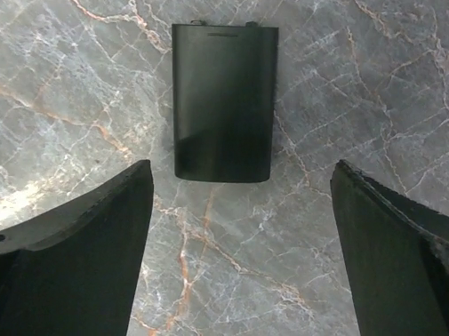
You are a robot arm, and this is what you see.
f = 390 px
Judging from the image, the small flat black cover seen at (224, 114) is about 61 millimeters long.
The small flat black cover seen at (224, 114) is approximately 39 millimeters in width.
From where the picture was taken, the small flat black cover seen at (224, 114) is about 147 millimeters away.
